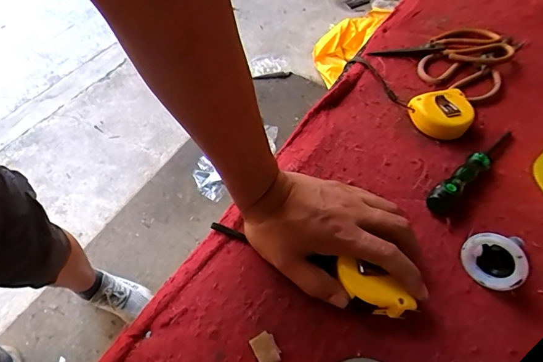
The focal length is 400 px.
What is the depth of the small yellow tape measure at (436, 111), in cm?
51.2
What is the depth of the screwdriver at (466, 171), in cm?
46.6
